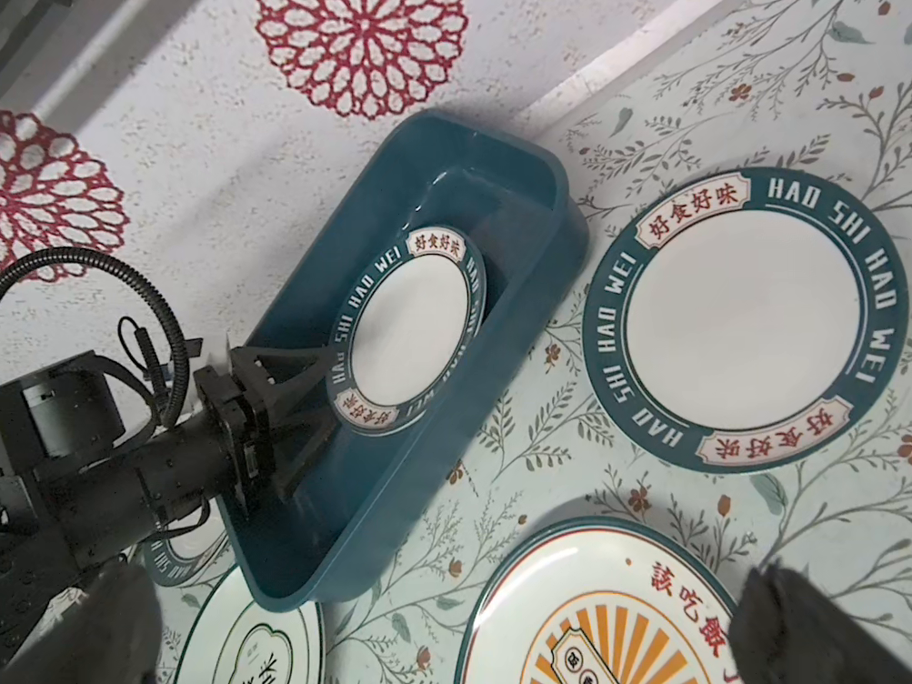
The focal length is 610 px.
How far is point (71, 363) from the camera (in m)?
0.387
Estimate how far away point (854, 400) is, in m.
0.297
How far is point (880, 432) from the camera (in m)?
0.298
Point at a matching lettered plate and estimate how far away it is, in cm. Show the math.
Position in the image: (749, 299)
Edges: (668, 195), (821, 444)
Span in pixels = √((821 - 668)² + (444 - 195)²) = 292 px
Real span ≈ 17.4 cm
Depth = focal length · real span / span in pixels = 610 · 17.4 / 292 = 36.3 cm
